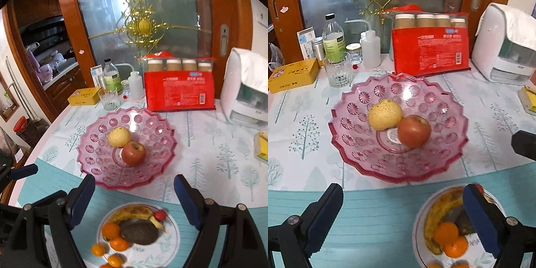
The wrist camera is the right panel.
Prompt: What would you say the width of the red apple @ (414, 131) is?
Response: roughly 6.6 centimetres

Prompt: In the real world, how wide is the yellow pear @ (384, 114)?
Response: It's about 7.2 centimetres across.

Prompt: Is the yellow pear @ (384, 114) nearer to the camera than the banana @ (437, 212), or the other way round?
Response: Looks like the banana.

